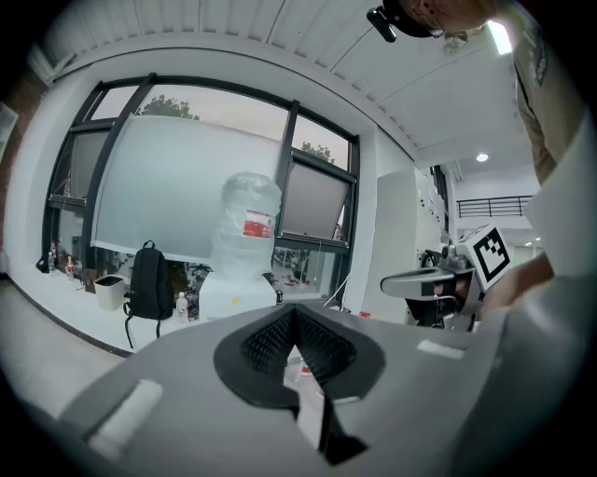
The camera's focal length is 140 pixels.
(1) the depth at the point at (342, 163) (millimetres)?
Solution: Close to 1619 mm.
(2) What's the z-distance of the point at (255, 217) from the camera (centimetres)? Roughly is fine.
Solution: 53 cm or so.
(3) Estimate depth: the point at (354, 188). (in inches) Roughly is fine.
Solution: Looks like 62 in.
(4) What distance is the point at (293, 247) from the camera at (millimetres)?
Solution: It's roughly 1256 mm from the lens.
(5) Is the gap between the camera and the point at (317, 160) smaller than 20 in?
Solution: no
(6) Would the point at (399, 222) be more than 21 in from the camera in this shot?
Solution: yes
